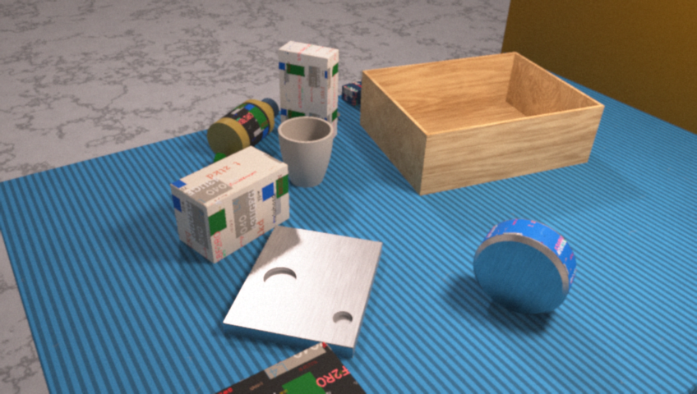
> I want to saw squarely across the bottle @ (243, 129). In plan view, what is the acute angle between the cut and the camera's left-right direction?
Approx. 23°.
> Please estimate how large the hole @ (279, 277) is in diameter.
Approx. 0.032 metres.
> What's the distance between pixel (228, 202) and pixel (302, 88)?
Approx. 0.244 metres.
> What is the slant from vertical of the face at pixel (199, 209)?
Approx. 0°.
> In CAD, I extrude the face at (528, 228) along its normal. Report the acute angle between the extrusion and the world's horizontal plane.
Approx. 85°.
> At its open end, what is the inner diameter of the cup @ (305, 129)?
Approx. 0.057 metres.
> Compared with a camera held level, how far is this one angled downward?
Approx. 35°.
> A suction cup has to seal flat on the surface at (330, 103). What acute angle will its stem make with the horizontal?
Approx. 0°.
